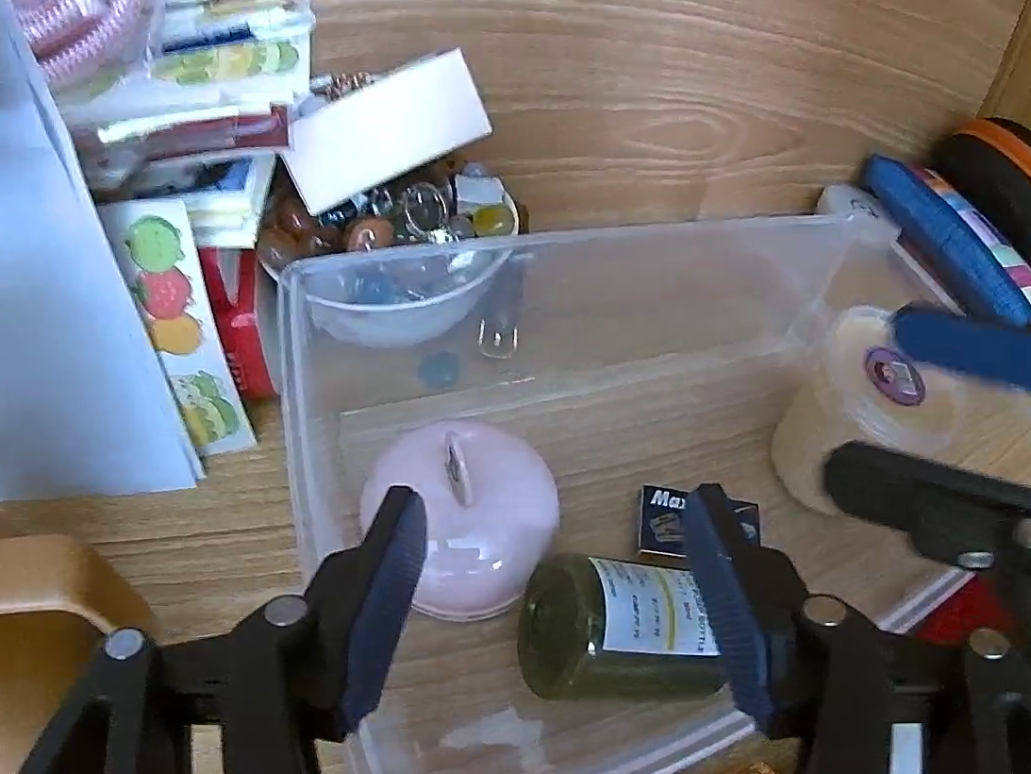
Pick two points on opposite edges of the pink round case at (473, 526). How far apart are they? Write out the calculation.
True span ≈ 5.9 cm
Edges: (409, 430), (520, 595)
Apparent span = √((520 − 409)² + (595 − 430)²) = 199 px
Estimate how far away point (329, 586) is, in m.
0.082
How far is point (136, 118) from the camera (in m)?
0.109
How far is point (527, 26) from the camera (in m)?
0.237
